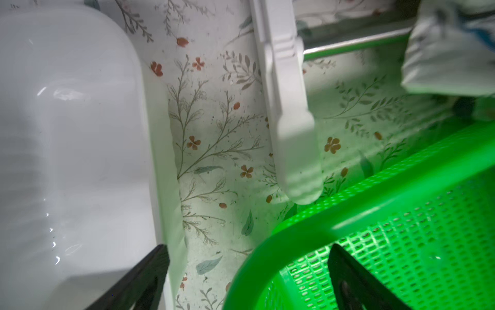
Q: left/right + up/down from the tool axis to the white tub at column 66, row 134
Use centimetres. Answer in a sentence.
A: Jog 18.4 cm to the left and 2.6 cm up.
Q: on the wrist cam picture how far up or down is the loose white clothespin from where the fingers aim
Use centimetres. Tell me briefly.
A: Approximately 5.2 cm up.
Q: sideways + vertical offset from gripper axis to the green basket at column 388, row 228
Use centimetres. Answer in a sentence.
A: The alignment correction needed for the green basket at column 388, row 228 in the gripper's frame is 14.3 cm to the right and 5.3 cm down.
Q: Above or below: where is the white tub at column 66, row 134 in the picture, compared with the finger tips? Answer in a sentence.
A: In the picture, the white tub at column 66, row 134 is above the finger tips.
